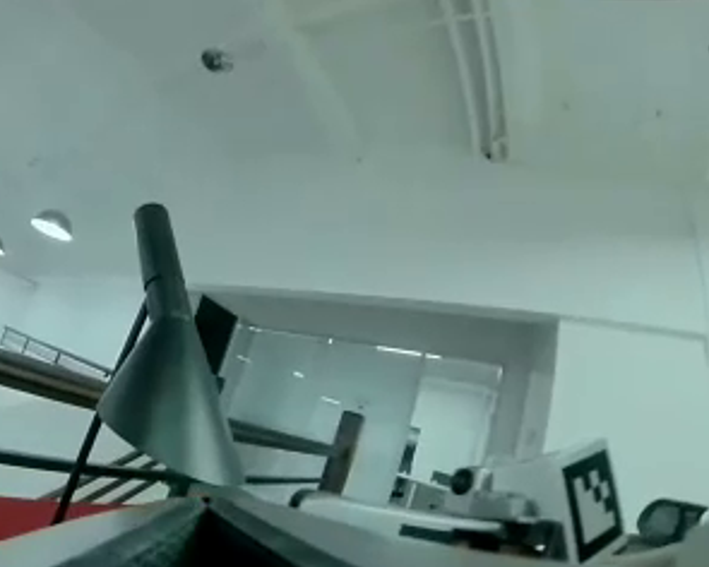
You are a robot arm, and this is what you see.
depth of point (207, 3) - 2309 millimetres.
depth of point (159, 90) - 3046 millimetres.
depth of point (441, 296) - 2883 millimetres.
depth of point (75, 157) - 3777 millimetres.
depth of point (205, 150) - 3844 millimetres.
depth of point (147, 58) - 2714 millimetres.
